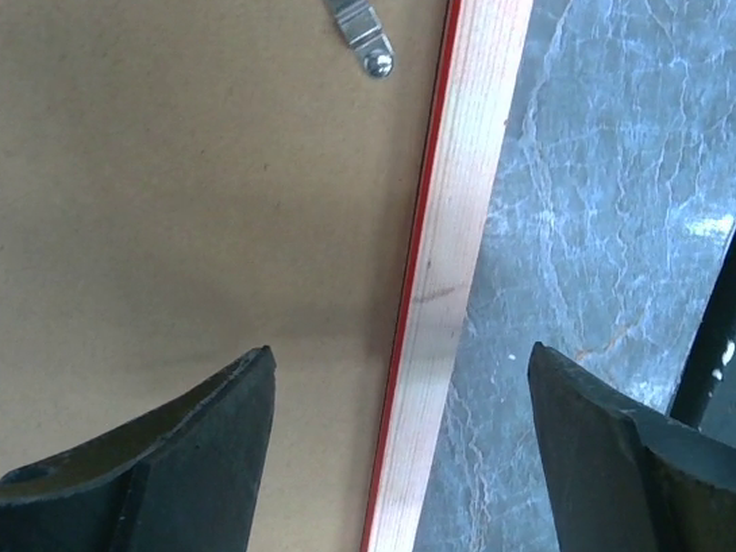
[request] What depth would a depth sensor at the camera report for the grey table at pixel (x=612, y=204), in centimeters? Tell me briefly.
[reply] Maybe 16.3 centimetres.
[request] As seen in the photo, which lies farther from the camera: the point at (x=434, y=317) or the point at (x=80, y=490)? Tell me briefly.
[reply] The point at (x=434, y=317), by depth.
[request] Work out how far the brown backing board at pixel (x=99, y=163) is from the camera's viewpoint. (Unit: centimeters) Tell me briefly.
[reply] Maybe 13.7 centimetres.
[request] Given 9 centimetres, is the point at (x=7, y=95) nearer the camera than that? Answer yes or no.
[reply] No
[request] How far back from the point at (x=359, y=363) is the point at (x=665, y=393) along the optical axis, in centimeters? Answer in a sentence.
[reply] The gap is 2.8 centimetres.
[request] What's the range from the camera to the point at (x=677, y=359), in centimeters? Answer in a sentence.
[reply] The point at (x=677, y=359) sits about 18.9 centimetres away.
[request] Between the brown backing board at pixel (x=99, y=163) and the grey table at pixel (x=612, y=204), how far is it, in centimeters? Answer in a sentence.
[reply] It comes to 13.3 centimetres.
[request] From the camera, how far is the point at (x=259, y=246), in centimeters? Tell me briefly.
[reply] Maybe 15.1 centimetres.
